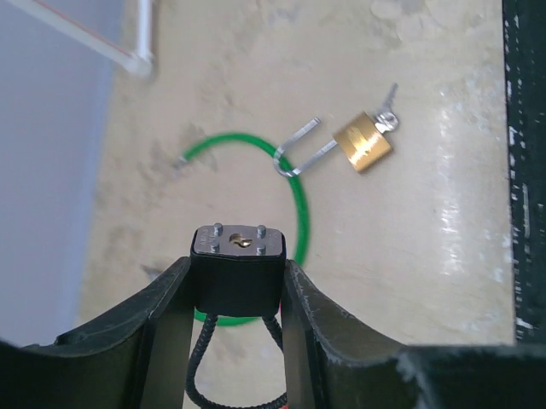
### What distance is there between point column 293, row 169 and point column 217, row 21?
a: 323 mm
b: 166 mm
a

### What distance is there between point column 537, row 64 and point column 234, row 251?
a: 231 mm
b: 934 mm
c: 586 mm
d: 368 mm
d

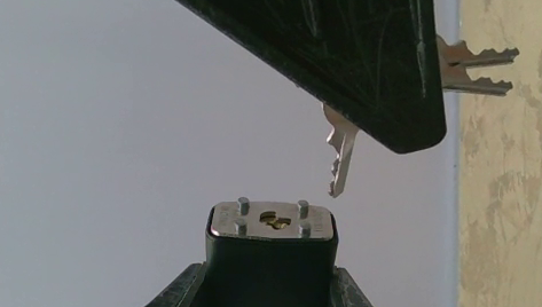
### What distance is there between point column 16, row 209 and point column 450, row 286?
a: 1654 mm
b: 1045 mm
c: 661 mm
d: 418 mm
c

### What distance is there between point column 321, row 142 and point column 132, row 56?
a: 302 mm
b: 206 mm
a

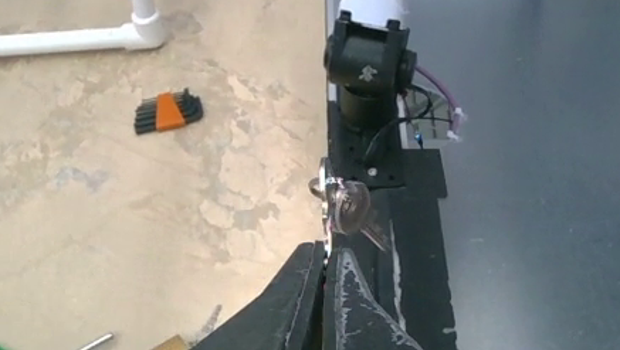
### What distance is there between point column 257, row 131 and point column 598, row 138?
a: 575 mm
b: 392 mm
b

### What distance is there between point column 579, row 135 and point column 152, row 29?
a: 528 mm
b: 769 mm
a

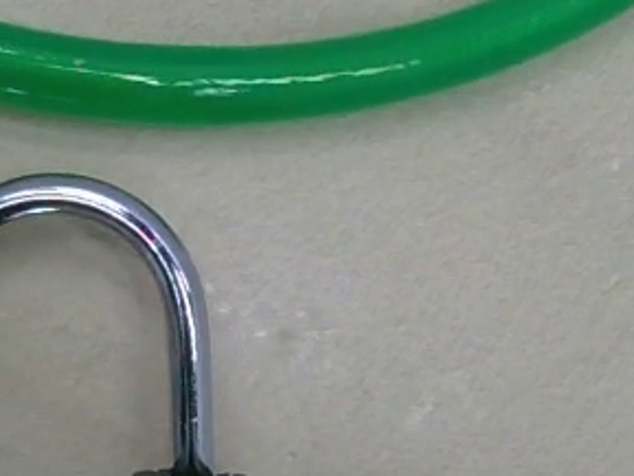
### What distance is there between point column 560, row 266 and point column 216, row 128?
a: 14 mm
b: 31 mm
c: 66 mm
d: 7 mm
c

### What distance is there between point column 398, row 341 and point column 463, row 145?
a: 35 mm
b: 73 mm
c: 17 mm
a

